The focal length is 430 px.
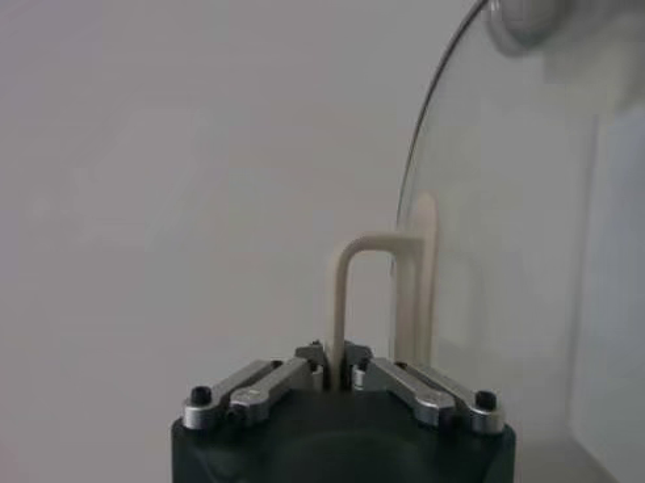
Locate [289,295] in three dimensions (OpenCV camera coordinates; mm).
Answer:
(-48, 79, 630)

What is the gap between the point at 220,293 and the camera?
63.5cm

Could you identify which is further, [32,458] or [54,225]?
[32,458]

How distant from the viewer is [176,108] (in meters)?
0.60

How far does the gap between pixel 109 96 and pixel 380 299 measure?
47.7 cm

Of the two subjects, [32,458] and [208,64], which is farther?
[32,458]

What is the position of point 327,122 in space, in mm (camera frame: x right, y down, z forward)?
(7, -163, 600)

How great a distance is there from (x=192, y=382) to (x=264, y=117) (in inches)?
16.06

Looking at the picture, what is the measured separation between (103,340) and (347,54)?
0.55 m

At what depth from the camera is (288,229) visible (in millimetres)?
619

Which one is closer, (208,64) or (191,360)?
(208,64)

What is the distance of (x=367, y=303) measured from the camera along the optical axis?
62.5cm

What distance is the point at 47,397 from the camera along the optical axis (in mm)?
663

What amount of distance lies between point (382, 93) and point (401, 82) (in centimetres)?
2.9

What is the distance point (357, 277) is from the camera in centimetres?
62.4

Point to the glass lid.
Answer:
[509,264]

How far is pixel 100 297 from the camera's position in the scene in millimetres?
642

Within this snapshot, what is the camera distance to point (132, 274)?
2.085ft
